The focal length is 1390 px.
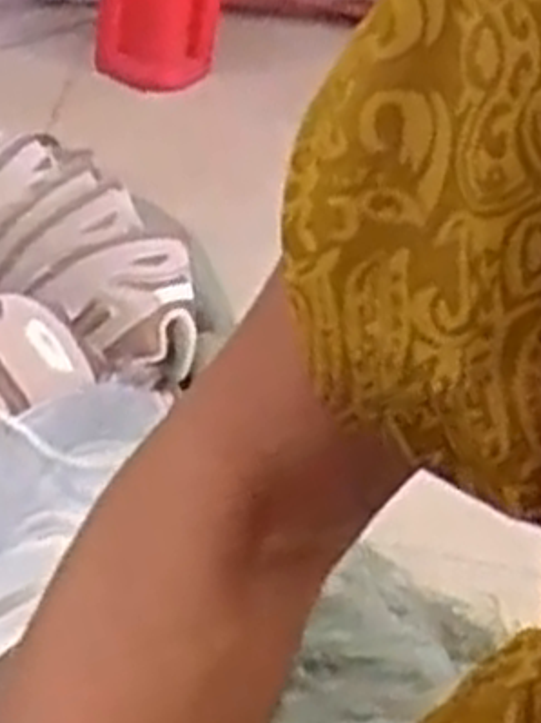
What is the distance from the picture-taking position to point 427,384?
11.60 inches

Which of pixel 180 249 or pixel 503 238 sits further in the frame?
pixel 180 249

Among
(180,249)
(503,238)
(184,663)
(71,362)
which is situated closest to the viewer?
(503,238)

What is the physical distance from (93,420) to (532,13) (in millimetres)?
553

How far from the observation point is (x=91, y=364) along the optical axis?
861 millimetres

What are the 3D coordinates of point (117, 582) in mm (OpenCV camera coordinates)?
(-35, 50, 320)

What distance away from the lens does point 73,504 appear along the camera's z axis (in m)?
0.754

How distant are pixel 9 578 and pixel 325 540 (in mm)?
419

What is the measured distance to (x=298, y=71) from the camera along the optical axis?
159.4 cm

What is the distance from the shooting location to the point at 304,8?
1589 millimetres

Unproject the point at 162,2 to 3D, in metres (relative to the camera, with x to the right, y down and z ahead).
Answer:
(-0.108, -0.359, 1.371)

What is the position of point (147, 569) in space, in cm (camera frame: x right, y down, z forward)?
(-2.8, 4.7, 32.1)

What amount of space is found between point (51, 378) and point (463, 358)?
570 millimetres

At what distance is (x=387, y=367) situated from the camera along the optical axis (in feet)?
0.983

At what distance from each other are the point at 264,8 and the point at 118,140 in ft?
0.872

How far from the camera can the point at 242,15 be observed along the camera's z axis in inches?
58.63

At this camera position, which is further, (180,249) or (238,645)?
(180,249)

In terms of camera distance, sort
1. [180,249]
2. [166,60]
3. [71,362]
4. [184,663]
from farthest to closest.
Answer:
1. [166,60]
2. [180,249]
3. [71,362]
4. [184,663]

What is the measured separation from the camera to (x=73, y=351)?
85.2 centimetres

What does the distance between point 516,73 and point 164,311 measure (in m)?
0.649

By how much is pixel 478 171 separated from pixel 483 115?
11 millimetres

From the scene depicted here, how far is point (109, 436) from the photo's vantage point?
783 millimetres

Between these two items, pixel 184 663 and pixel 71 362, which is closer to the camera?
pixel 184 663
